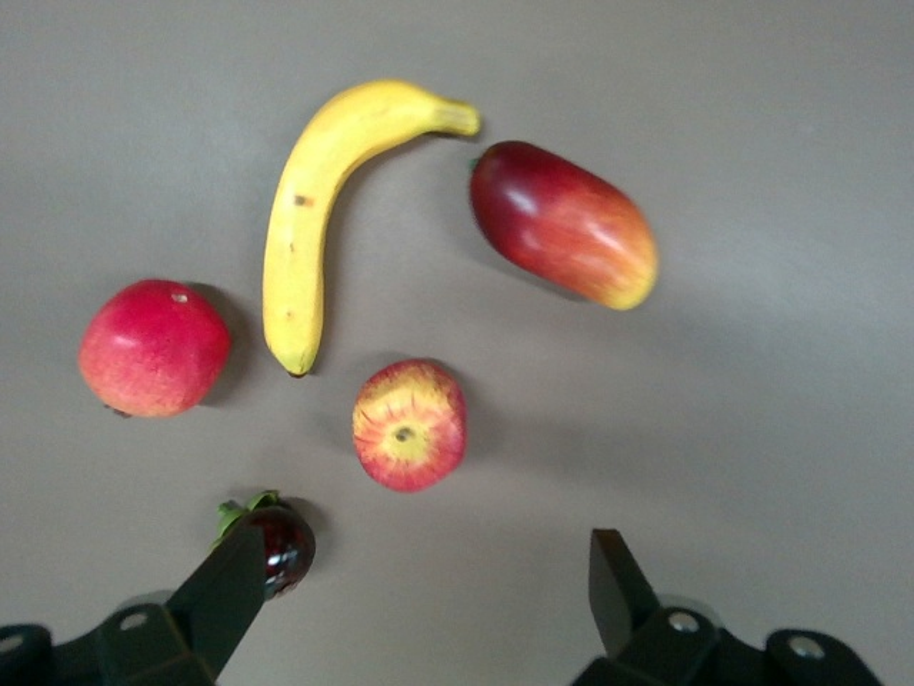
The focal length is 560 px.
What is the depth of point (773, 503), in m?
0.379
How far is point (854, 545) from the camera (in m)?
0.384
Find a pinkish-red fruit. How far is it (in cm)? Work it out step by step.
Pixel: (154, 348)
Opposite edges: (103, 402), (206, 299)
Size in the image = √((206 - 103)² + (402 - 299)²) = 146 px
Real size ≈ 7.9 cm
Depth = focal length × real size / size in the image = 560 × 7.9 / 146 = 30.3 cm
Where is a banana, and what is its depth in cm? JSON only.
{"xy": [322, 200], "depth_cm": 31.1}
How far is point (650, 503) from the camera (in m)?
0.380
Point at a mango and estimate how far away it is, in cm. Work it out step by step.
Pixel: (564, 223)
Opposite edges: (470, 177), (657, 271)
Size in the image = √((657 - 470)² + (271 - 177)²) = 209 px
Real size ≈ 11.8 cm
Depth = focal length × real size / size in the image = 560 × 11.8 / 209 = 31.6 cm
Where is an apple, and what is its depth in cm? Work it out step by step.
Pixel: (410, 423)
Opposite edges: (409, 360), (409, 492)
Size in the image = 492 - 360 = 132 px
Real size ≈ 7.6 cm
Depth = focal length × real size / size in the image = 560 × 7.6 / 132 = 32.2 cm
